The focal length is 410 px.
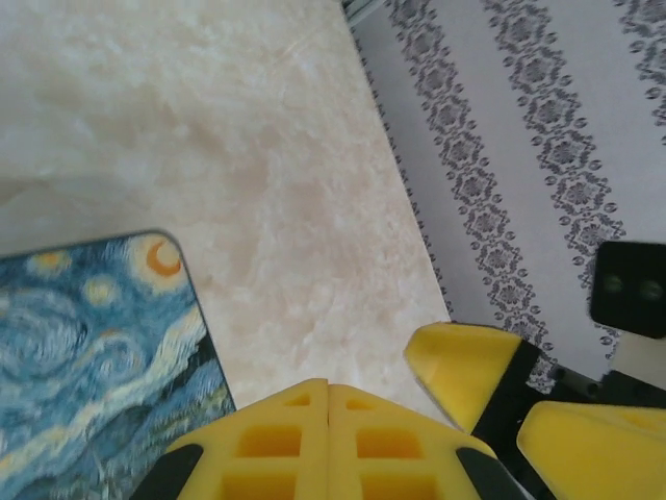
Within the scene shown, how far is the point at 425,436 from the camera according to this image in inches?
2.65

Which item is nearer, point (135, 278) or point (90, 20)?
point (135, 278)

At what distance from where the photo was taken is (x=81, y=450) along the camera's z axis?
0.570ft

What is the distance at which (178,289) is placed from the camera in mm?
226

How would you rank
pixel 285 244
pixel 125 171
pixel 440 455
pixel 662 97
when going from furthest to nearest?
pixel 662 97
pixel 285 244
pixel 125 171
pixel 440 455

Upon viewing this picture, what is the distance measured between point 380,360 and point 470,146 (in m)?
0.368

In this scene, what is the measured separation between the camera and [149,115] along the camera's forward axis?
32.7 centimetres

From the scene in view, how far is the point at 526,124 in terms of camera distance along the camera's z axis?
1.895 ft

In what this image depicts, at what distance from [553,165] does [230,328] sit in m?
0.495

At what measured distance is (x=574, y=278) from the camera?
57.6cm

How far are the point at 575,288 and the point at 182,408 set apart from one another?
567 mm

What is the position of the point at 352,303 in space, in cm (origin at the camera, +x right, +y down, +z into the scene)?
(2.9, 5.6, 45.6)

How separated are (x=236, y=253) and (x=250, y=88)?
0.186 m

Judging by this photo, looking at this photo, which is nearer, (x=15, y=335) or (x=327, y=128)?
(x=15, y=335)

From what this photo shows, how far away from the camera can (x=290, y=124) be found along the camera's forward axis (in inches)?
18.07

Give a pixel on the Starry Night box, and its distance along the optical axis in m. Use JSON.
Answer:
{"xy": [95, 355], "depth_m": 0.187}

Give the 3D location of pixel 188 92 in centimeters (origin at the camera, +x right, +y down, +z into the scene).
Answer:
(-12.2, -14.4, 36.4)

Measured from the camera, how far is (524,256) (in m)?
0.611
